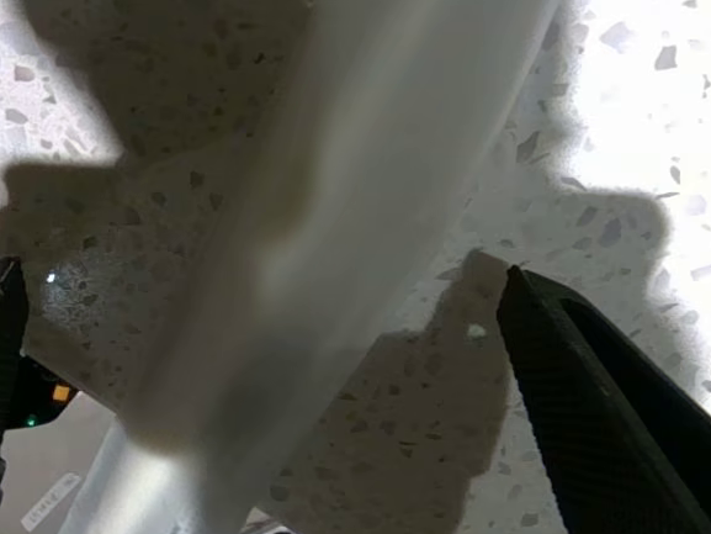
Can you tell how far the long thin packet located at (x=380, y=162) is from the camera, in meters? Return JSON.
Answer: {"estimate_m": 0.132}
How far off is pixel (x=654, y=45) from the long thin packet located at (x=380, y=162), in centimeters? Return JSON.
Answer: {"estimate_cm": 4.4}
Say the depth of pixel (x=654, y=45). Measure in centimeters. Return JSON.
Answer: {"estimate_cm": 13.3}
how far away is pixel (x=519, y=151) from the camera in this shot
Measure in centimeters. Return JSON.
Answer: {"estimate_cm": 14.0}
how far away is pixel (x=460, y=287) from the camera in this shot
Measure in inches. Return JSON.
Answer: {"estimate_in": 5.9}
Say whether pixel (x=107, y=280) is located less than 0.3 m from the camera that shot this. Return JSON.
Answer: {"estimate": true}
